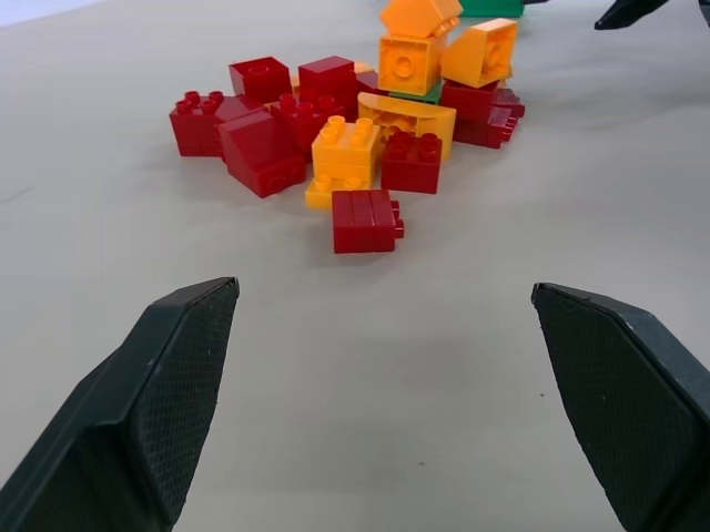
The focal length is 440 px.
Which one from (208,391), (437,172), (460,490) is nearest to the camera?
(208,391)

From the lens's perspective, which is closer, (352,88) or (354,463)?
(354,463)

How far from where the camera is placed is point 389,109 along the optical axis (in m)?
0.223

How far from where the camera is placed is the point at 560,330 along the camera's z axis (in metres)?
0.090

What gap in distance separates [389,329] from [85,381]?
9.9 centimetres

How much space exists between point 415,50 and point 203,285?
0.601 feet

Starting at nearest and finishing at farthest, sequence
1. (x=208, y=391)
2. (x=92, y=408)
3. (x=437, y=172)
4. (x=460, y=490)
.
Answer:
(x=92, y=408) → (x=208, y=391) → (x=460, y=490) → (x=437, y=172)

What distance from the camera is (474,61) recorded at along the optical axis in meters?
0.222

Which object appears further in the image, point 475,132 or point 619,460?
point 475,132

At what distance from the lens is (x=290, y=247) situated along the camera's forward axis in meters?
0.183

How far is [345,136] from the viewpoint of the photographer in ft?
0.667

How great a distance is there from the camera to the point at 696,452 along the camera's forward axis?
0.186ft

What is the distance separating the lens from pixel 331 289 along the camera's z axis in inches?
6.43

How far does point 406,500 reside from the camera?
0.105 metres

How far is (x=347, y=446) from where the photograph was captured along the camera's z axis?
0.112 metres

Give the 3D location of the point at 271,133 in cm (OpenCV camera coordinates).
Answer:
(-4.1, -6.7, 21.6)

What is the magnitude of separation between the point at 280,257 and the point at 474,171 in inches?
4.56

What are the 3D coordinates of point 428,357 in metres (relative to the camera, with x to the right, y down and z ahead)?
(0.023, 0.028, 0.136)

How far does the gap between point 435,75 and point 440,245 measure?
0.355ft

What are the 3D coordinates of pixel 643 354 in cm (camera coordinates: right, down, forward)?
(4.4, 1.3, 6.6)

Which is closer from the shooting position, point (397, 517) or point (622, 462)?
point (622, 462)

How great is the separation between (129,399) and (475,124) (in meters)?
0.232
